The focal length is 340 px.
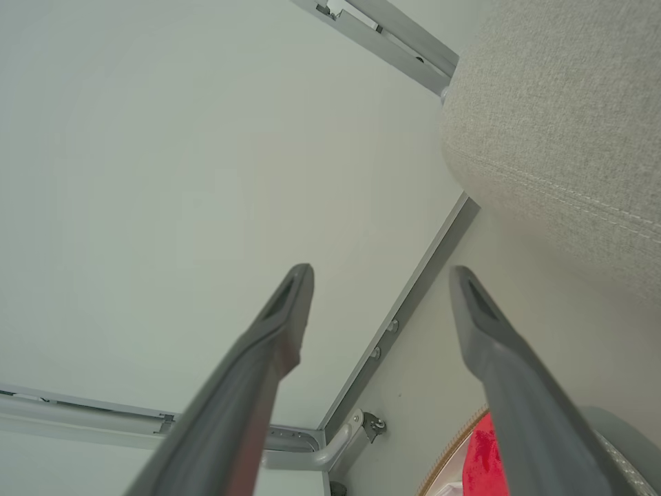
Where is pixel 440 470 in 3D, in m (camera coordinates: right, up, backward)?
(0.151, -0.307, -0.447)

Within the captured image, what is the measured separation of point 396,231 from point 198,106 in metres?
0.45

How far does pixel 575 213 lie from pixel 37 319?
0.95 metres

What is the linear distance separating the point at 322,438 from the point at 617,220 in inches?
40.41

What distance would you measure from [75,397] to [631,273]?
42.19 inches

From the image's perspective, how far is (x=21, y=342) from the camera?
0.76m

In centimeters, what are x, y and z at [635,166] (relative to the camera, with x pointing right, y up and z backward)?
(15.9, 4.3, -15.7)

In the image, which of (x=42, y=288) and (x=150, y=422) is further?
(x=150, y=422)

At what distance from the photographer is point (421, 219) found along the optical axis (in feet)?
2.45

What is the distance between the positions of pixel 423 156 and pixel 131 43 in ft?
1.77

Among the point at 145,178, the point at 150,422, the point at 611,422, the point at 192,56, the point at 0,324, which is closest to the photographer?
the point at 611,422

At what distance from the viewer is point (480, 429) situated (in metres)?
0.40

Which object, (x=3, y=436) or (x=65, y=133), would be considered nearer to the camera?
(x=65, y=133)

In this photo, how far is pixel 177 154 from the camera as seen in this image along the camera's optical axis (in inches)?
24.98

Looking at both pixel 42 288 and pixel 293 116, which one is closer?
pixel 293 116

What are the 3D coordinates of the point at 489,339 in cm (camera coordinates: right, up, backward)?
(3.8, -2.2, -7.7)

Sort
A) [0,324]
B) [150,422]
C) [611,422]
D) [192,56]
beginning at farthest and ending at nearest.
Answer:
[150,422] → [0,324] → [192,56] → [611,422]

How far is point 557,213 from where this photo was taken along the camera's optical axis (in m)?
0.22

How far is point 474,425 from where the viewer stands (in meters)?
0.41

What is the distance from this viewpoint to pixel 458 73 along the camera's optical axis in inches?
14.10

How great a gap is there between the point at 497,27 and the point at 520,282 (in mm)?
449

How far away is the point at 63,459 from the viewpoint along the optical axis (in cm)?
68.9

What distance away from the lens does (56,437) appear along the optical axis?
2.381 ft
